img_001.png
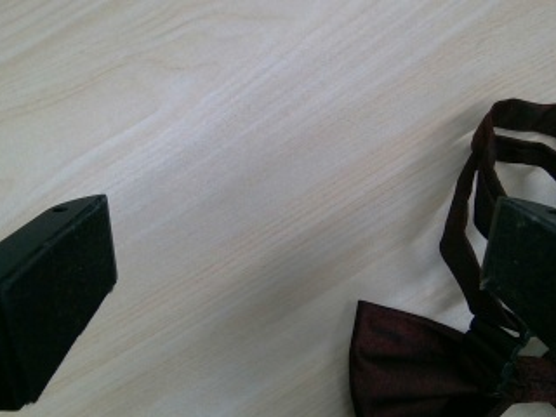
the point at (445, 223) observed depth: 153 millimeters
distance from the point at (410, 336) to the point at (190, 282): 88 millimeters
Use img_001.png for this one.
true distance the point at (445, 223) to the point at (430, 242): 10 millimeters
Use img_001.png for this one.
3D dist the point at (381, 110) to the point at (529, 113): 56 millimeters
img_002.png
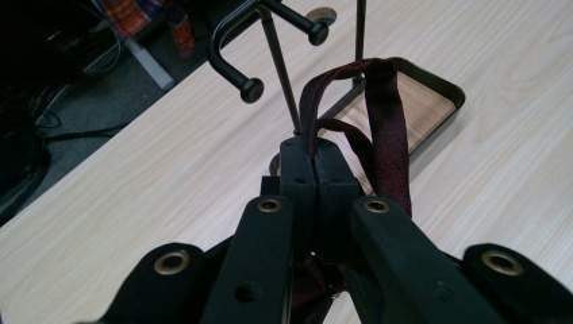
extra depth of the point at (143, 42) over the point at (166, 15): 479 millimeters
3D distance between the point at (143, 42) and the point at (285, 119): 1574 millimeters
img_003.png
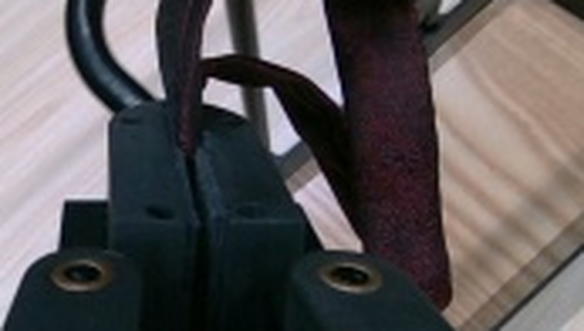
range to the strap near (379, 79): 128 millimeters
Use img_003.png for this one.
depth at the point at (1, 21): 376 millimeters
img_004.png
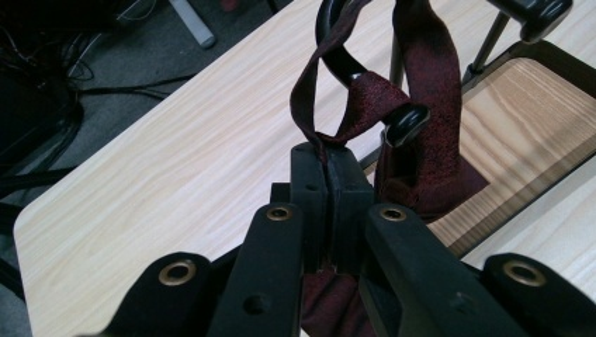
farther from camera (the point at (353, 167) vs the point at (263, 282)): the point at (353, 167)
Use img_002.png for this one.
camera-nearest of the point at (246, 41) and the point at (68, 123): the point at (246, 41)
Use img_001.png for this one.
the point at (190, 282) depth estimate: 153 millimeters
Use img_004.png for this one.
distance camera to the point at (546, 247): 217 millimeters
